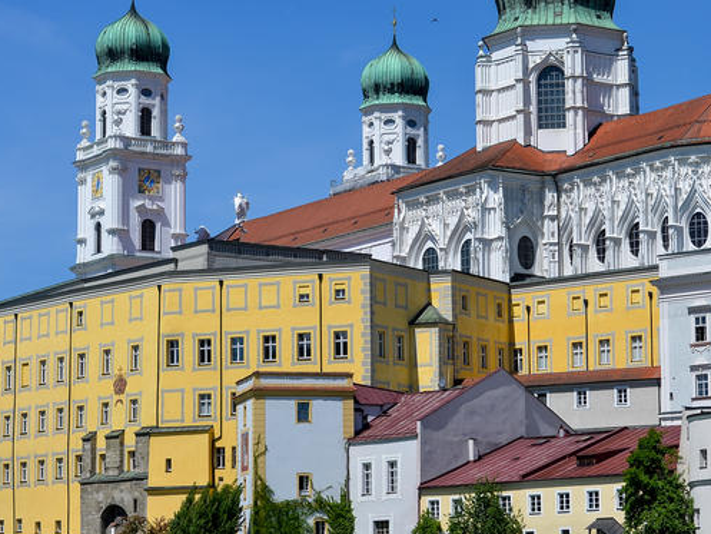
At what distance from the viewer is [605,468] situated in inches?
2959

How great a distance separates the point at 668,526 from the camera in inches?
2773

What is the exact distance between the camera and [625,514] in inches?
2839

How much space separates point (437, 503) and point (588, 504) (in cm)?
725

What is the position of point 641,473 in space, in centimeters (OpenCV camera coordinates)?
(955, 688, 7163)

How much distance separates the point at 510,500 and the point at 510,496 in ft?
0.52

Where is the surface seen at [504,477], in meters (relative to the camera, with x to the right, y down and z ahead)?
(5.41, 7.66, 78.25)

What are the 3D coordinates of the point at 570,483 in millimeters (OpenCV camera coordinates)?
(7534, 7588, 75414)

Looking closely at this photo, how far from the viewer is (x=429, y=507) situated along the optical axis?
79.9m

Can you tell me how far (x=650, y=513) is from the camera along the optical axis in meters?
70.9

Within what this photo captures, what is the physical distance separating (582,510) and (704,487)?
496 centimetres

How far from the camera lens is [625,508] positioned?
236 ft

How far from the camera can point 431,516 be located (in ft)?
261

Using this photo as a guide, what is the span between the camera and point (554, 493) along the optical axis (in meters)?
75.7

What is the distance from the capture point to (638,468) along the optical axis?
71.8 metres
